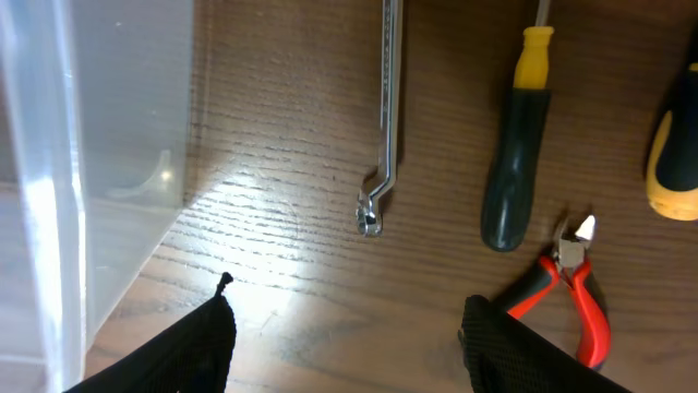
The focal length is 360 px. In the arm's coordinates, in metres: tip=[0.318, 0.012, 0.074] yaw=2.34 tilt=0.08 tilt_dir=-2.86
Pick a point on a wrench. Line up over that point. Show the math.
Wrench: pixel (378, 185)
Spot straight below the gripper: (339, 201)
Gap right in the picture: about 0.018 m
Gap up in the picture: about 0.010 m
Picture right, in the arm's axes = (cos(yaw), sin(yaw)) = (cos(2.34), sin(2.34)) = (-0.696, 0.718)
Picture up, in the arm's axes = (-sin(yaw), cos(yaw)) = (-0.718, -0.696)
Move = gap right * picture right + gap up * picture up = 0.018 * (-0.696, 0.718) + 0.010 * (-0.718, -0.696) = (-0.020, 0.006) m
Target = tip + move = (0.318, 0.012) + (-0.020, 0.006) = (0.298, 0.018) m
Length of the move = sqrt((-0.020)^2 + 0.006^2) = 0.021 m
Already lined up (within 0.02 m)? 0.021 >= 0.02, so no
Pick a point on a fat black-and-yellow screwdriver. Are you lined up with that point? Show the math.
Fat black-and-yellow screwdriver: pixel (507, 202)
Spot straight below the gripper: (339, 201)
Gap right in the picture: about 0.076 m
Gap up in the picture: about 0.008 m
Picture right, in the arm's axes = (cos(yaw), sin(yaw)) = (cos(2.34), sin(2.34)) = (-0.696, 0.718)
Picture up, in the arm's axes = (-sin(yaw), cos(yaw)) = (-0.718, -0.696)
Move = gap right * picture right + gap up * picture up = 0.076 * (-0.696, 0.718) + 0.008 * (-0.718, -0.696) = (-0.059, 0.049) m
Target = tip + move = (0.318, 0.012) + (-0.059, 0.049) = (0.259, 0.061) m
Length of the move = sqrt((-0.059)^2 + 0.049^2) = 0.077 m
Lined up (within 0.02 m)? 0.077 >= 0.02, so no
